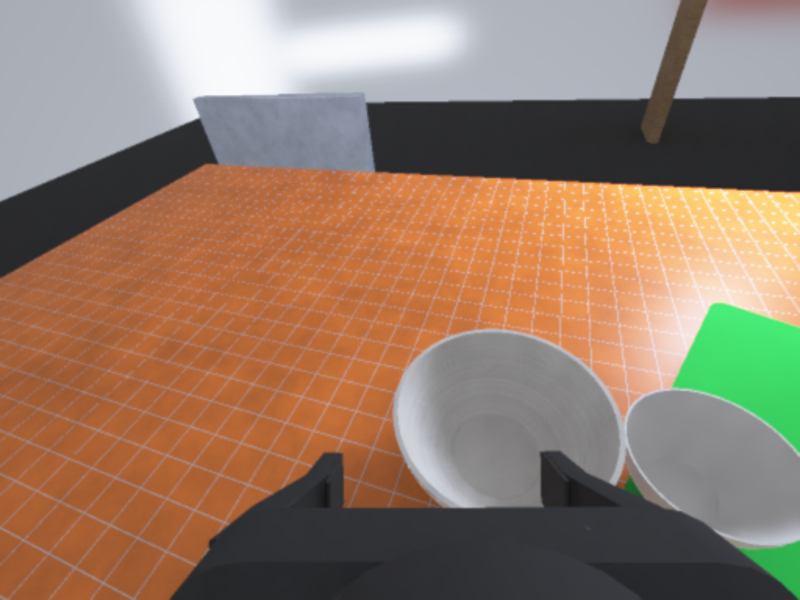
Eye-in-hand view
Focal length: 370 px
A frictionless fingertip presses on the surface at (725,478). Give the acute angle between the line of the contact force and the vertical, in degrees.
approx. 51°
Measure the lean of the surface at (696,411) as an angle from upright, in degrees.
approx. 19°
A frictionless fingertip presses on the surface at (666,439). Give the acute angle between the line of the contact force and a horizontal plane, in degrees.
approx. 37°
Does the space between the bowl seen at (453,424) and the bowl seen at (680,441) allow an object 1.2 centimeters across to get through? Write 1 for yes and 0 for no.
0
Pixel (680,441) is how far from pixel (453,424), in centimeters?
approx. 16.5 centimeters
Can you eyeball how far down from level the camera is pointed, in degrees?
approx. 40°
